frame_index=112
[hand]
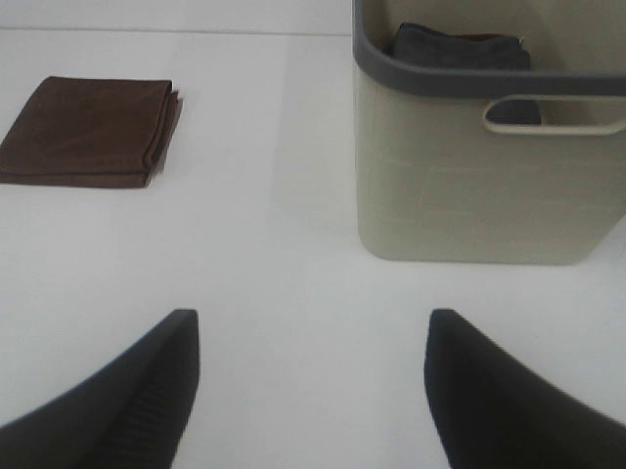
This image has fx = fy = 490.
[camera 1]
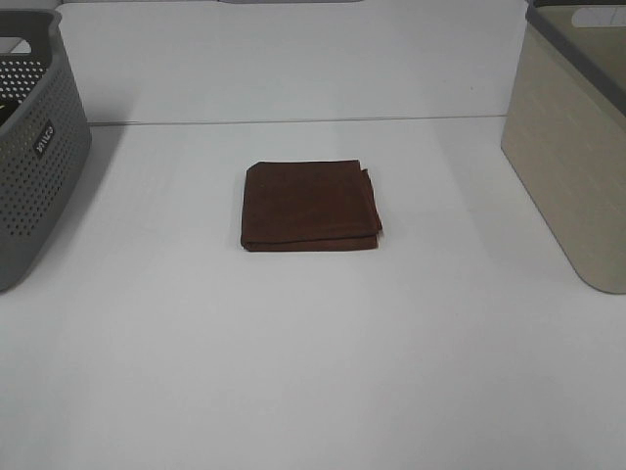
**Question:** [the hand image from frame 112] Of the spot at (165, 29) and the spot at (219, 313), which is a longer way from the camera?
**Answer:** the spot at (165, 29)

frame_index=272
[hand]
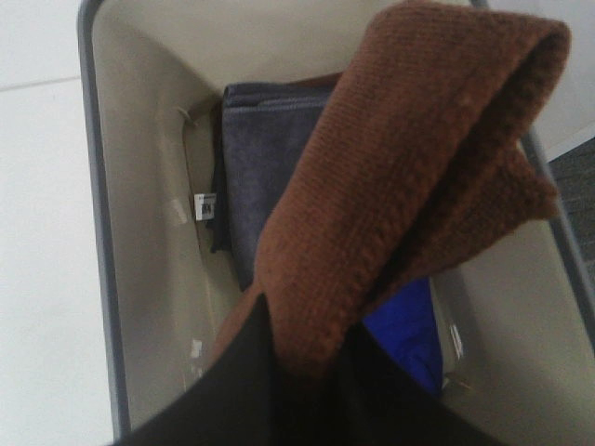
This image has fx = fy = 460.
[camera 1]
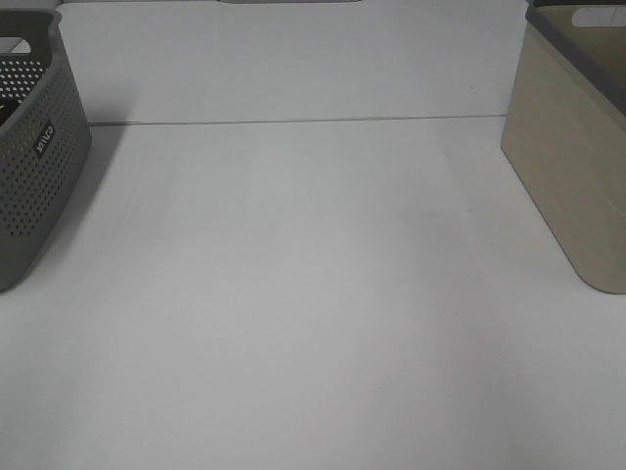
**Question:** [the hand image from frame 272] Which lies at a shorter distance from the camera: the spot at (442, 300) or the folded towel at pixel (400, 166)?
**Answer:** Should be the folded towel at pixel (400, 166).

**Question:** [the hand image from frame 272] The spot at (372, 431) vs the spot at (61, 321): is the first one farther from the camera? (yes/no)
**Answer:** No

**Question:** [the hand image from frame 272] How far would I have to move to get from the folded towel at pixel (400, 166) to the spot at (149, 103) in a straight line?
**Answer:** Somewhere around 0.314 metres.

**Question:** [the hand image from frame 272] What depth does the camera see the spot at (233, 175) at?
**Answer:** The depth is 0.405 metres.

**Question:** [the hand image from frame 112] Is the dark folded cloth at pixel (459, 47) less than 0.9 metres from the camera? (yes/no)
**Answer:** Yes

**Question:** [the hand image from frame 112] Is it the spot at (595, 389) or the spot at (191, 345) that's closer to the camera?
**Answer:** Should be the spot at (191, 345).

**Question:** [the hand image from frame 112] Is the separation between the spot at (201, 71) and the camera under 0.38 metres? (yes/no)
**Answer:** No

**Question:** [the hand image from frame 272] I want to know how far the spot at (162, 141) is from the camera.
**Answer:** It's about 0.400 metres away.

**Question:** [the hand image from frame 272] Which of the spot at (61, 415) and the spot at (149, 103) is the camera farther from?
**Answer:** My answer is the spot at (61, 415).

